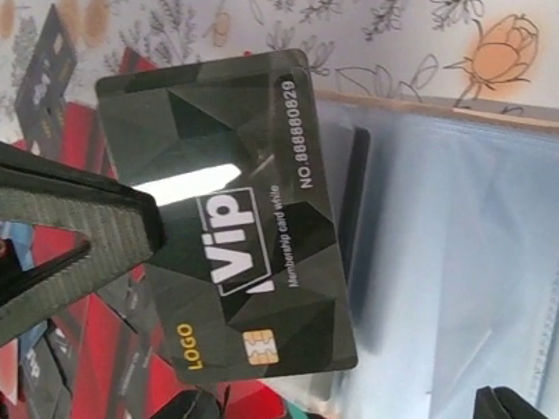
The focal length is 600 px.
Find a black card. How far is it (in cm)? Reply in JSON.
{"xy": [211, 122], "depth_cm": 14.5}
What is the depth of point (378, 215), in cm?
17.1
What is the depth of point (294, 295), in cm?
15.9
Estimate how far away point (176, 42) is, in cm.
26.3
